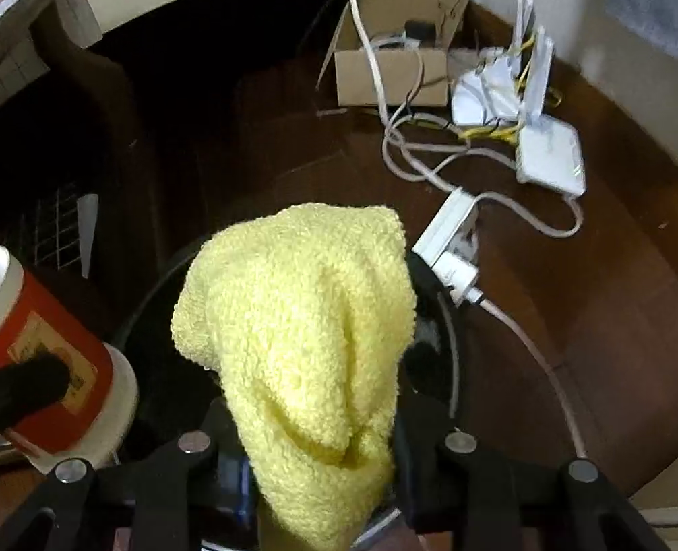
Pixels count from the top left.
Question: Of pixel (3, 46) and pixel (346, 373), which sits deeper in the scene?
A: pixel (3, 46)
B: pixel (346, 373)
Answer: A

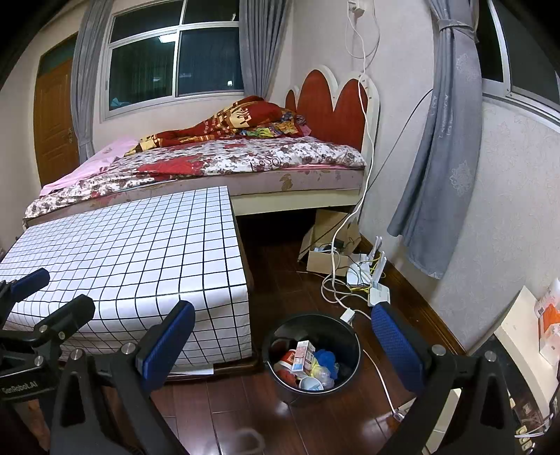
Question: Of pixel (307, 360) and pixel (231, 70), which sits deeper in the scene?
A: pixel (231, 70)
B: pixel (307, 360)
Answer: A

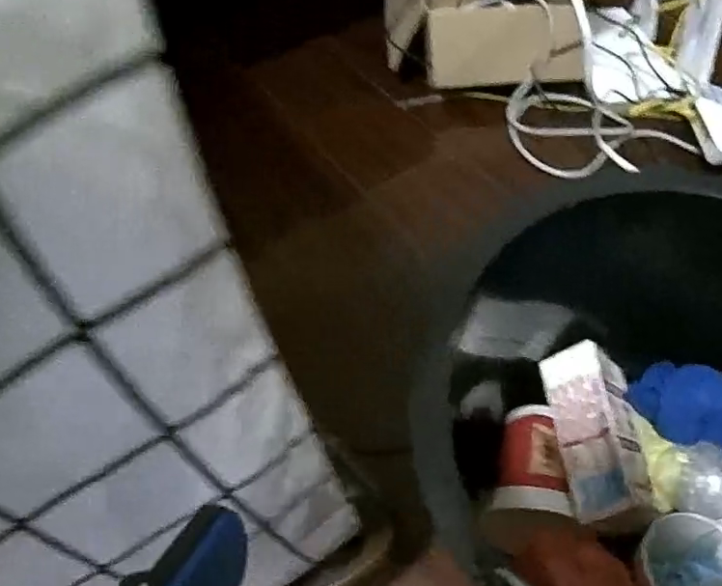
Question: Of pixel (699, 231) and pixel (611, 3), which sits deeper in the scene?
A: pixel (699, 231)
B: pixel (611, 3)
Answer: B

